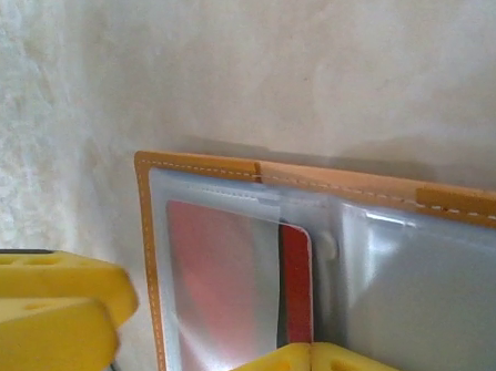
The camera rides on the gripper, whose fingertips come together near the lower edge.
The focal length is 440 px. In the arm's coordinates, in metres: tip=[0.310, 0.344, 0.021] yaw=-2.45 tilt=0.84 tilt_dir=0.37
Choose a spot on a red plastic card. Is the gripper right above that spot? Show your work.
Red plastic card: at (297, 286)
Going straight down, the gripper lands at: (337, 351)
Gap right in the image ≈ -0.005 m
Gap up in the image ≈ 0.017 m
Image right, in the arm's axes = (cos(yaw), sin(yaw)) = (cos(-2.45), sin(-2.45)) = (-0.770, -0.638)
Image up, in the arm's axes = (-sin(yaw), cos(yaw)) = (0.638, -0.770)
Move = gap right × image right + gap up × image up = -0.005 × (-0.770, -0.638) + 0.017 × (0.638, -0.770) = (0.015, -0.010) m
Target = tip + move = (0.310, 0.344) + (0.015, -0.010) = (0.325, 0.334) m
Length of the move = √(0.015² + (-0.010)²) = 0.018 m
Lined up (within 0.02 m)? 0.018 < 0.02, so yes
